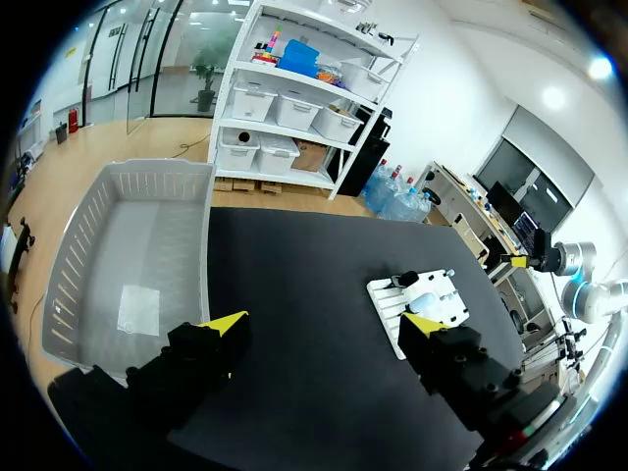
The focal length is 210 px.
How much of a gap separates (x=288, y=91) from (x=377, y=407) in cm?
187.6

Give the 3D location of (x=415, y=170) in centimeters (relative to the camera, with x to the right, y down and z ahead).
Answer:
(120.6, -91.3, 242.2)

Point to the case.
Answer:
[425,288]

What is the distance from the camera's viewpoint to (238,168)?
56.16 inches

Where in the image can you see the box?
(74,266)

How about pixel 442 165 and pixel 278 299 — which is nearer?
pixel 278 299

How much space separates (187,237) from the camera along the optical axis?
0.276 metres

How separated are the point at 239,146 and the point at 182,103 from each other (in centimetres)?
205.3

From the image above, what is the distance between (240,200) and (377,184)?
131.2 centimetres

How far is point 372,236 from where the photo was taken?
48.4 cm

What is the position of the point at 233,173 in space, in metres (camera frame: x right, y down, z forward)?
(-0.696, -0.510, 1.422)

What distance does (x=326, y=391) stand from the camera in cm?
21.2

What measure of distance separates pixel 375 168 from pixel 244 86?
1422mm

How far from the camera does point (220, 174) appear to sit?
1.392 m

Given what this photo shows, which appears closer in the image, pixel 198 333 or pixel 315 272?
pixel 198 333

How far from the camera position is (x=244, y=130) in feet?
3.988

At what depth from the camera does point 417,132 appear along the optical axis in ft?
6.545

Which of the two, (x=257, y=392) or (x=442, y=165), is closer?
(x=257, y=392)

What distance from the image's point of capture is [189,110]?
6.766ft
